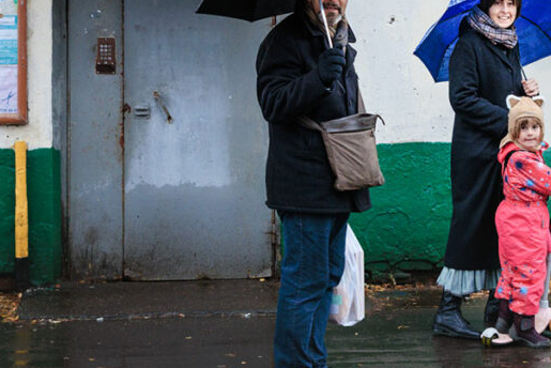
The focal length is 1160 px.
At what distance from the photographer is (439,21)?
5.98 m

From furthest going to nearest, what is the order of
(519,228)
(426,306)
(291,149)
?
(426,306)
(519,228)
(291,149)

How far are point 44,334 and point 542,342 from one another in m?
2.66

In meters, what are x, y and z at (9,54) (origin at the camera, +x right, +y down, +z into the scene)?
(-1.67, -0.81, 7.26)

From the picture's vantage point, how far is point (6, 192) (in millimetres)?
7334

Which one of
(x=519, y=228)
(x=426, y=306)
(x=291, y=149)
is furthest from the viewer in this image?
(x=426, y=306)

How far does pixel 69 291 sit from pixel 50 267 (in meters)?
0.22

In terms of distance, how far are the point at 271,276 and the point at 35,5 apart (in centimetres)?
234

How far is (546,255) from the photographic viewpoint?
19.2ft

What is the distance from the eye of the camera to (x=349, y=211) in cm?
478

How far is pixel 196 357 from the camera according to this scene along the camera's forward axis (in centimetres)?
582

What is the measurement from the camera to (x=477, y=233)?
19.8 feet

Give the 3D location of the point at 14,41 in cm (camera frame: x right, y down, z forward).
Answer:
(-163, -89, 726)

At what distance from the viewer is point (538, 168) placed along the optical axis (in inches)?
225

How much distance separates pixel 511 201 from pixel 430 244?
1844mm

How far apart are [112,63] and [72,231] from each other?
113 cm

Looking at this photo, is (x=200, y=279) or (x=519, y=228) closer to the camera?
(x=519, y=228)

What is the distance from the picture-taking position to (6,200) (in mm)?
7348

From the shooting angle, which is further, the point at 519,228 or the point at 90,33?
the point at 90,33

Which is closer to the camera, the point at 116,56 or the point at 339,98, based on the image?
the point at 339,98

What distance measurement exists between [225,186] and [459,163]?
211cm

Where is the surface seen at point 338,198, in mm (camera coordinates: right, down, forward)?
(257, 59, 4731)

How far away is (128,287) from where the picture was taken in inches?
295
